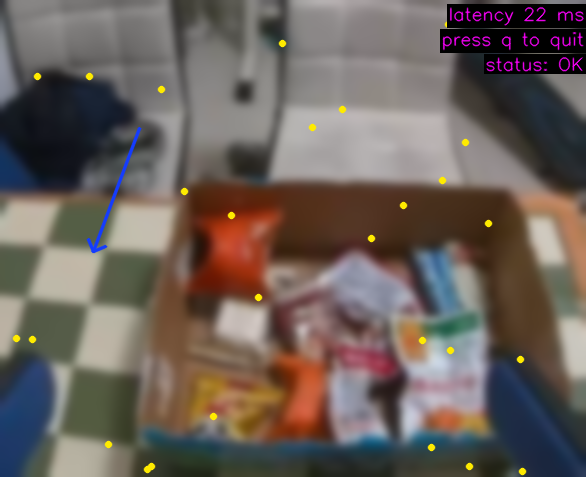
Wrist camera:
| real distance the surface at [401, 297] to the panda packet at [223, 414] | 199 millimeters |
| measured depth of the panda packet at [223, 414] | 426 millimeters |
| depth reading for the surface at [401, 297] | 505 millimeters |
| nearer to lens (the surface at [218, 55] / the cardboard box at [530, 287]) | The cardboard box at [530, 287] |
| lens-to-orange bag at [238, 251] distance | 496 millimeters |
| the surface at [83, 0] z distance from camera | 1007 millimeters |
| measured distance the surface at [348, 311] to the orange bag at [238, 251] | 125 millimeters |
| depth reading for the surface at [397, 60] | 1125 millimeters |
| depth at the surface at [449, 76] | 1135 millimeters |
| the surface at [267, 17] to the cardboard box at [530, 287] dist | 1912 millimeters |
